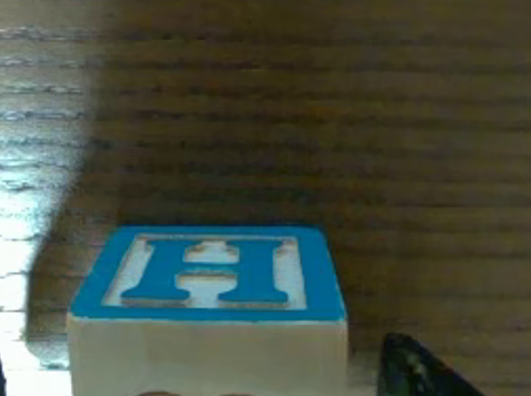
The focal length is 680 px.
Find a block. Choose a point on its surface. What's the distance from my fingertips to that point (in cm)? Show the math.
Where the fingertips would meet: at (177, 395), depth ≈ 9.5 cm
Block: at (206, 315), depth ≈ 7.2 cm
Forward = object depth − fingertip depth = 7.2 − 9.5 = -2.3 cm
Right of the fingertips ≈ 0.3 cm
Down from the fingertips ≈ -1.7 cm
Straight-line distance = √(forward² + right² + down²) = √((-2.3)² + 0.3² + (-1.7)²) = 2.9 cm
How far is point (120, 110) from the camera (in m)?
0.10
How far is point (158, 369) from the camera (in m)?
0.07
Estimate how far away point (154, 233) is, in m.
0.10
